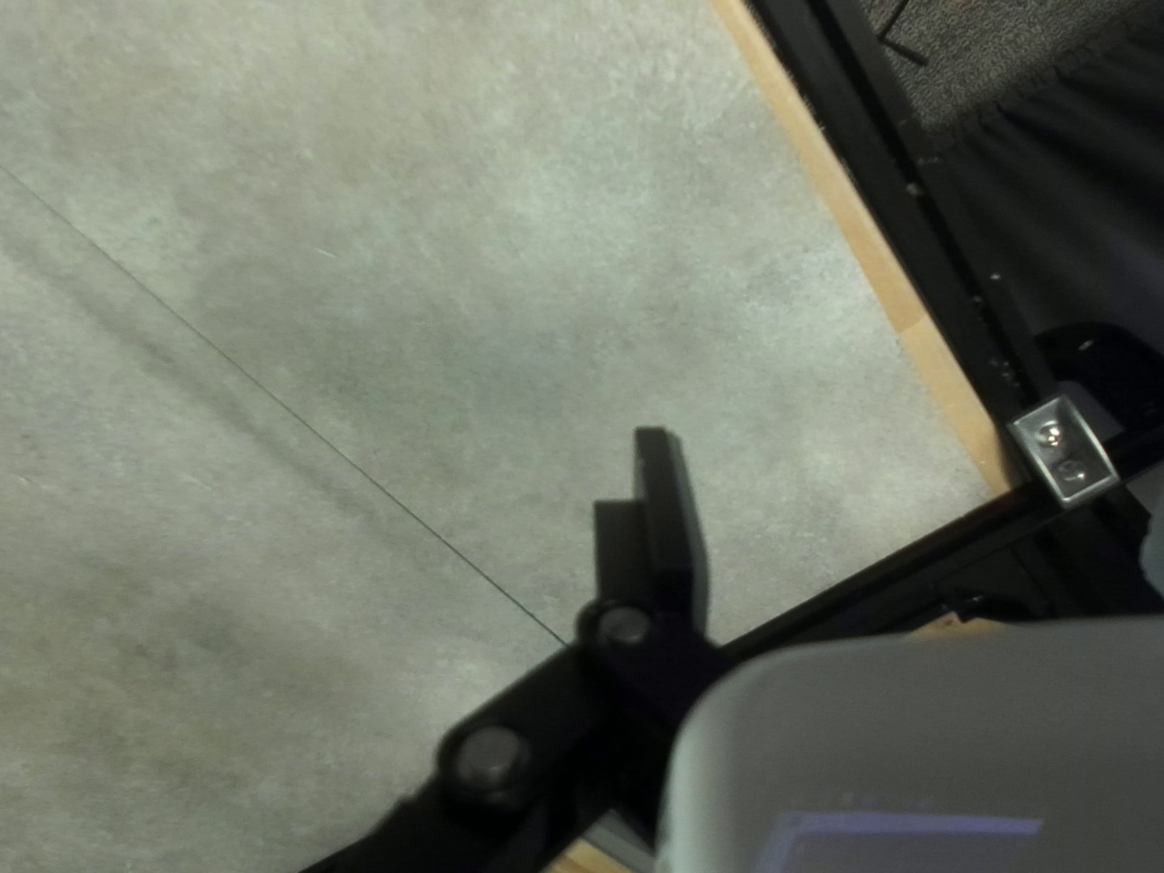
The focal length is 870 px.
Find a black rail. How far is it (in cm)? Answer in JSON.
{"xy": [903, 195], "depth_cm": 24.3}
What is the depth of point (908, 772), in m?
0.070
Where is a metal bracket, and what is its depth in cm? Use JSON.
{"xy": [1064, 452], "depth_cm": 28.2}
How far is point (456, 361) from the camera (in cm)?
26.1
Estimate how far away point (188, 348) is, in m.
0.254
